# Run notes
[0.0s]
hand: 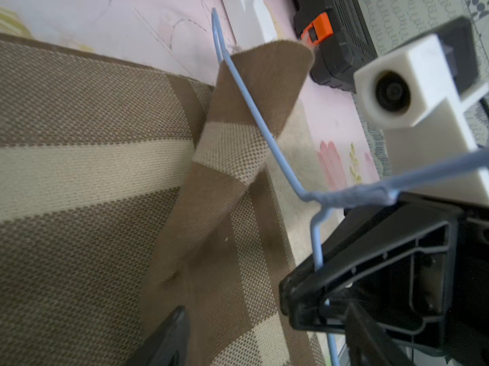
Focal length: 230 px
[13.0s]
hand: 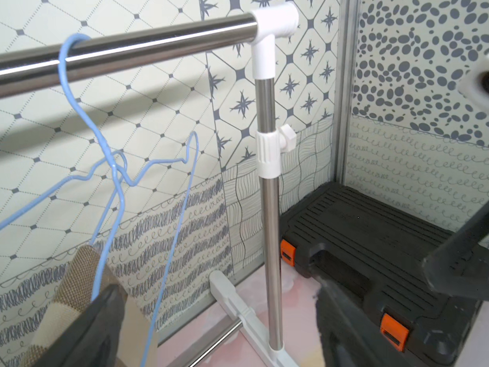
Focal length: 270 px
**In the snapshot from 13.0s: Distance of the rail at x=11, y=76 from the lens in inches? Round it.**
About 6 inches

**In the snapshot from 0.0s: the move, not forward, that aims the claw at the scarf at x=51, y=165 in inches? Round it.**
Left 4 inches, up 2 inches

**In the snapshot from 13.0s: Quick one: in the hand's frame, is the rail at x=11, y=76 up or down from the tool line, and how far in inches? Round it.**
Up 2 inches

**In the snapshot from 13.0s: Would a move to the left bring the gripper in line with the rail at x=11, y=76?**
Yes

